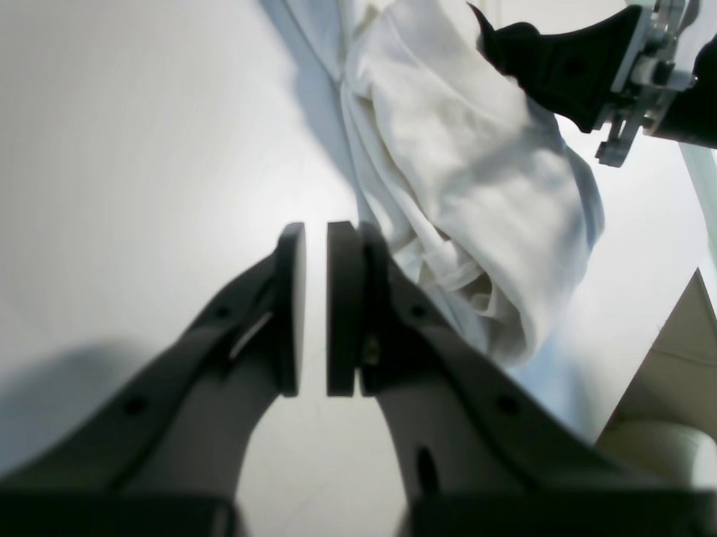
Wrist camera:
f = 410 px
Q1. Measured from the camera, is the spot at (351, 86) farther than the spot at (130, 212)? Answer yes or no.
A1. yes

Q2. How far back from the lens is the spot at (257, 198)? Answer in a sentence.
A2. The spot at (257, 198) appears at a camera distance of 17.4 cm.

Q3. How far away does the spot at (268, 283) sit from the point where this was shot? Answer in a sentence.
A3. In this image, the depth of the spot at (268, 283) is roughly 9.2 cm.

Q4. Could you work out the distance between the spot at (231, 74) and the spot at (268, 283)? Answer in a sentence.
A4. The real-world distance between the spot at (231, 74) and the spot at (268, 283) is approximately 12.8 cm.

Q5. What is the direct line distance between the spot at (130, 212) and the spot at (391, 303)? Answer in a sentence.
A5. The straight-line distance between the spot at (130, 212) and the spot at (391, 303) is 10.9 cm.

